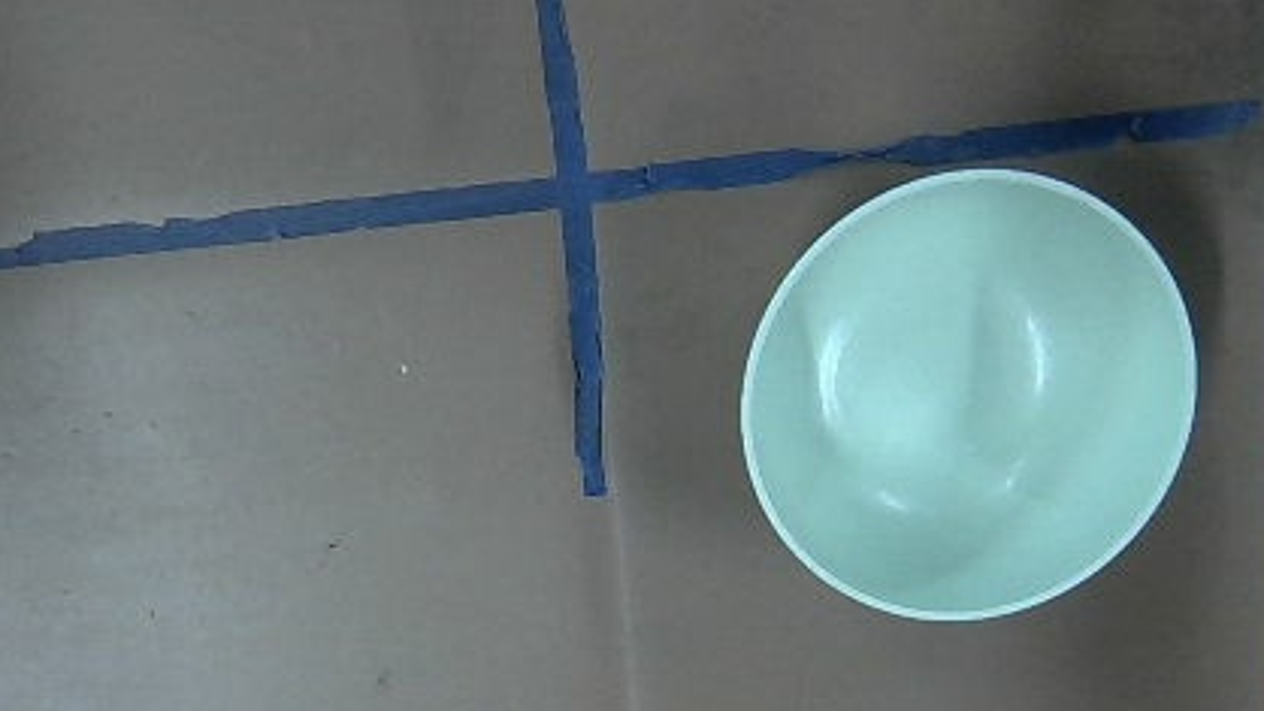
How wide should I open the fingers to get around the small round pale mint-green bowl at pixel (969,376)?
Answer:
134 millimetres
